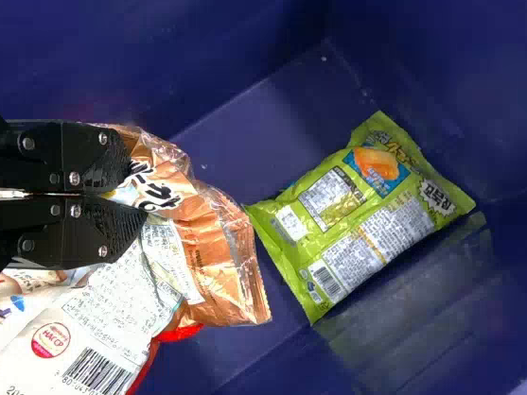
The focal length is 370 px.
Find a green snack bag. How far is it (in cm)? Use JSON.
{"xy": [364, 214], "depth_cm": 25.9}
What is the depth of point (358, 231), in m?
0.258
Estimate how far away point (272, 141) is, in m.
0.296
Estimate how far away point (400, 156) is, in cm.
27.3
